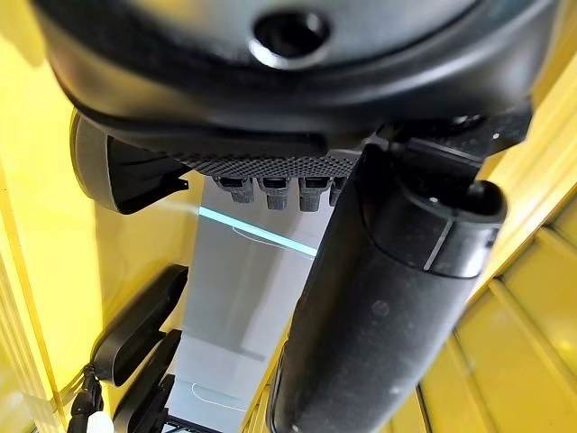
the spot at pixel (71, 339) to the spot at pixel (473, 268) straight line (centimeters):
52
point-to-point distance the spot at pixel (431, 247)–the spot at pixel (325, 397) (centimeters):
6
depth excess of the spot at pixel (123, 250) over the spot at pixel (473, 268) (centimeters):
37
